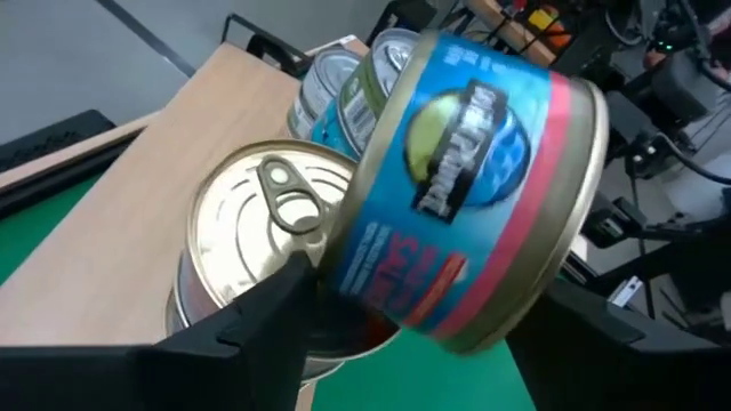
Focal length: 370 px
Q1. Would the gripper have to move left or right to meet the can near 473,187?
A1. Right!

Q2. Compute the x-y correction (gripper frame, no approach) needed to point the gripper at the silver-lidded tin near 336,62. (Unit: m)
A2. Correction is 0.040 metres to the left and 0.066 metres up.

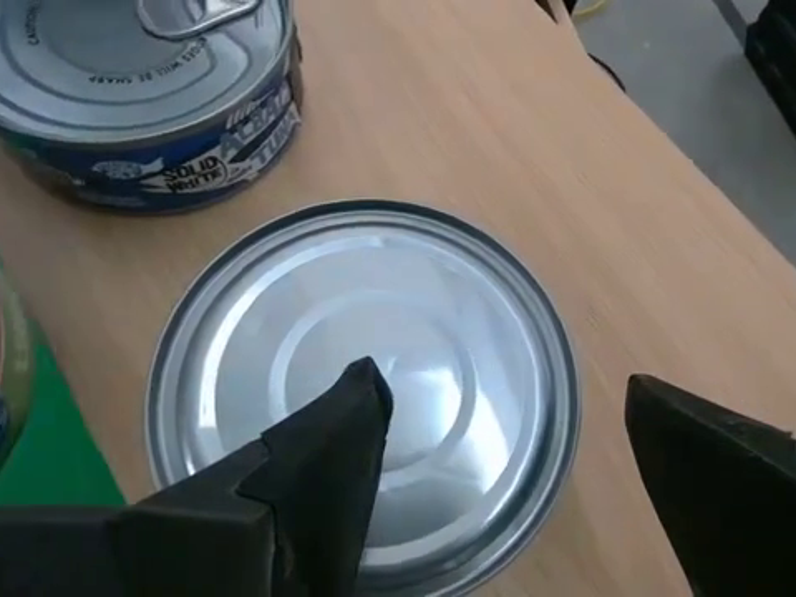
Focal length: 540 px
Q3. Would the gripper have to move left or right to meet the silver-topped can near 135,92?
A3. Left!

